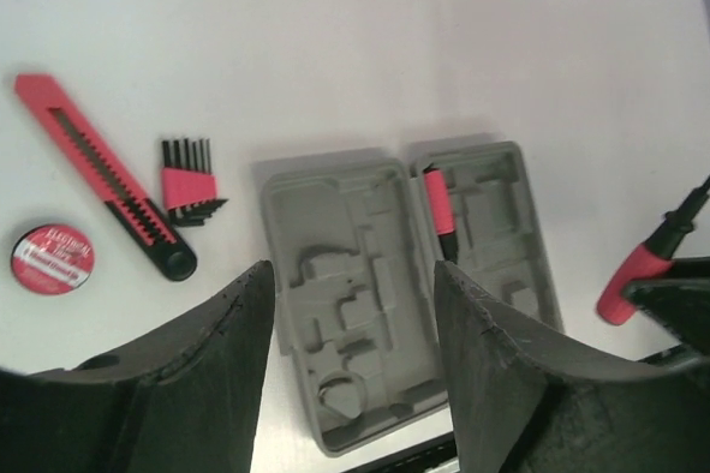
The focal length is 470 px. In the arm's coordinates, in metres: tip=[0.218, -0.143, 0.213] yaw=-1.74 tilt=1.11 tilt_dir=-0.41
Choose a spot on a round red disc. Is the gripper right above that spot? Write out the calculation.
Round red disc: at (53, 258)
Spot straight below the gripper: (230, 288)
Offset right in the image ~ -0.108 m
Offset up in the image ~ 0.016 m
Image right, in the arm's axes = (cos(yaw), sin(yaw)) = (cos(-1.74), sin(-1.74)) = (-0.168, -0.986)
Image up, in the arm's axes = (-sin(yaw), cos(yaw)) = (0.986, -0.168)
Move = offset right * image right + offset up * image up = -0.108 * (-0.168, -0.986) + 0.016 * (0.986, -0.168) = (0.034, 0.104) m
New position = tip + move = (0.218, -0.143) + (0.034, 0.104) = (0.252, -0.039) m
Distance to move = sqrt(0.034**2 + 0.104**2) = 0.109 m
Lined up (within 0.02 m)? 0.109 >= 0.02, so no
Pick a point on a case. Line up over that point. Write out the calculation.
Case: at (352, 240)
Spot straight below the gripper: (230, 288)
Offset right in the image ~ 0.090 m
Offset up in the image ~ 0.037 m
Image right, in the arm's axes = (cos(yaw), sin(yaw)) = (cos(-1.74), sin(-1.74)) = (-0.168, -0.986)
Image up, in the arm's axes = (-sin(yaw), cos(yaw)) = (0.986, -0.168)
Move = offset right * image right + offset up * image up = 0.090 * (-0.168, -0.986) + 0.037 * (0.986, -0.168) = (0.021, -0.095) m
New position = tip + move = (0.218, -0.143) + (0.021, -0.095) = (0.239, -0.238) m
Distance to move = sqrt(0.021**2 + (-0.095)**2) = 0.097 m
Lined up already (within 0.02 m)? 0.097 >= 0.02, so no
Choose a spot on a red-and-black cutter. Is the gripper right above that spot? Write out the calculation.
Red-and-black cutter: at (40, 93)
Spot straight below the gripper: (230, 288)
Offset right in the image ~ -0.125 m
Offset up in the image ~ 0.119 m
Image right, in the arm's axes = (cos(yaw), sin(yaw)) = (cos(-1.74), sin(-1.74)) = (-0.168, -0.986)
Image up, in the arm's axes = (-sin(yaw), cos(yaw)) = (0.986, -0.168)
Move = offset right * image right + offset up * image up = -0.125 * (-0.168, -0.986) + 0.119 * (0.986, -0.168) = (0.138, 0.103) m
New position = tip + move = (0.218, -0.143) + (0.138, 0.103) = (0.356, -0.040) m
Distance to move = sqrt(0.138**2 + 0.103**2) = 0.172 m
Lined up (within 0.02 m)? 0.172 >= 0.02, so no
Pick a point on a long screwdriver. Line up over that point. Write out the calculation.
Long screwdriver: at (649, 261)
Spot straight below the gripper: (230, 288)
Offset right in the image ~ 0.202 m
Offset up in the image ~ 0.012 m
Image right, in the arm's axes = (cos(yaw), sin(yaw)) = (cos(-1.74), sin(-1.74)) = (-0.168, -0.986)
Image up, in the arm's axes = (-sin(yaw), cos(yaw)) = (0.986, -0.168)
Move = offset right * image right + offset up * image up = 0.202 * (-0.168, -0.986) + 0.012 * (0.986, -0.168) = (-0.022, -0.201) m
New position = tip + move = (0.218, -0.143) + (-0.022, -0.201) = (0.196, -0.344) m
Distance to move = sqrt((-0.022)**2 + (-0.201)**2) = 0.202 m
Lined up already (within 0.02 m)? 0.202 >= 0.02, so no
